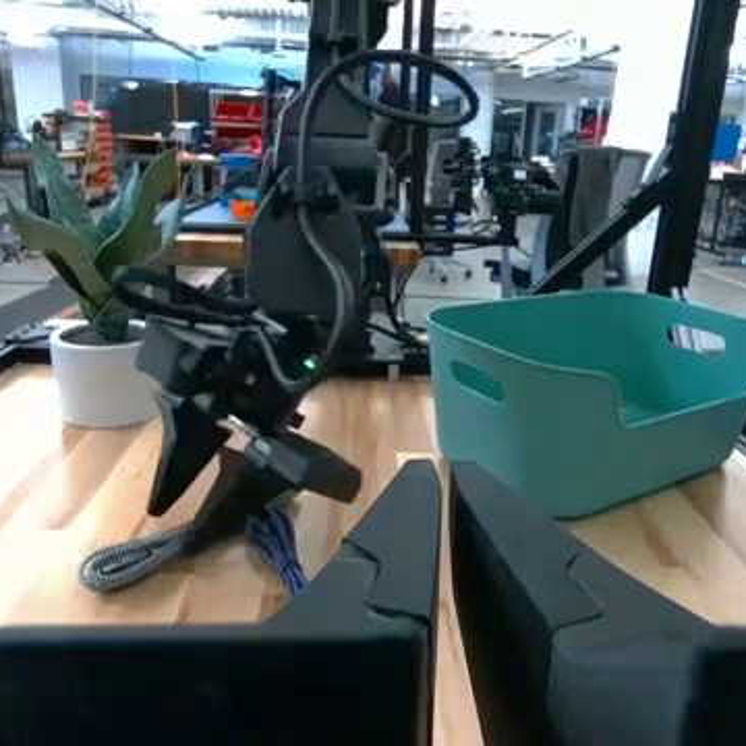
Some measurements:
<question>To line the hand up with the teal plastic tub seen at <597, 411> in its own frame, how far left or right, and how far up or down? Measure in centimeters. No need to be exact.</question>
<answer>12 cm to the right and 12 cm down</answer>
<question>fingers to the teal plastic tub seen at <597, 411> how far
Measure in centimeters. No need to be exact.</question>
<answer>36 cm</answer>
